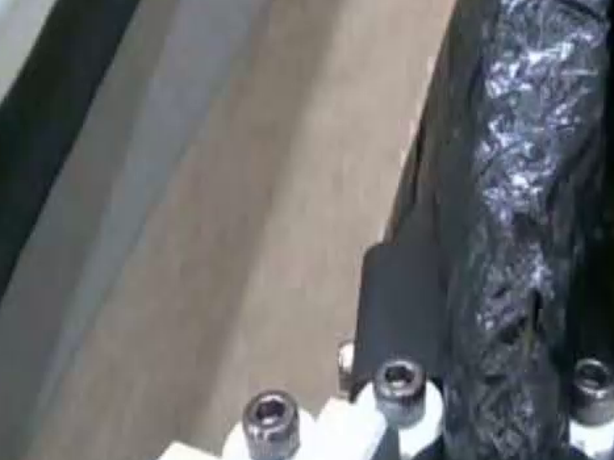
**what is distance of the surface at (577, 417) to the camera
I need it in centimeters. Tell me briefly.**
About 9.2 cm.

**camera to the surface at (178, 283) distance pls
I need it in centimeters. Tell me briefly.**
I'd estimate 58.7 cm.

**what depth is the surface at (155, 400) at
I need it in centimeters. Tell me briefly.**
The surface at (155, 400) sits about 54.9 cm away.

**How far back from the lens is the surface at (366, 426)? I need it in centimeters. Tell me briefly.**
Estimated at 8.9 cm.

